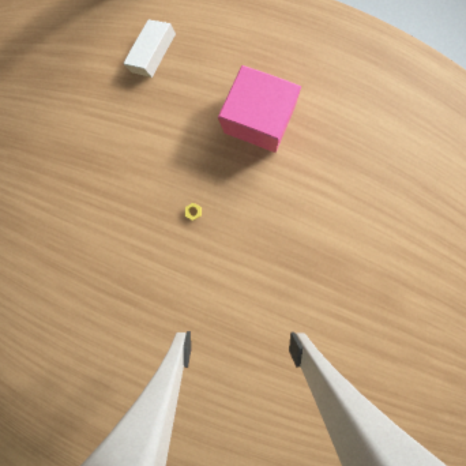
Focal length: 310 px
how far from the block at column 150, row 48 are the gripper tips right now
(Unit: centimetres)
25.9
What is the two-direction offset between the gripper axis and the nut at column 190, row 207, in centimetres? Positive means right and down.
-3.3, -4.9
To grab the cube at column 259, row 108, do I steer left or right?
right
How far off is the spot at column 342, row 18 from the fingertips in each gripper direction, in centimetres? Use signs: + is right and down and forward.
11.0, -24.4, 15.1
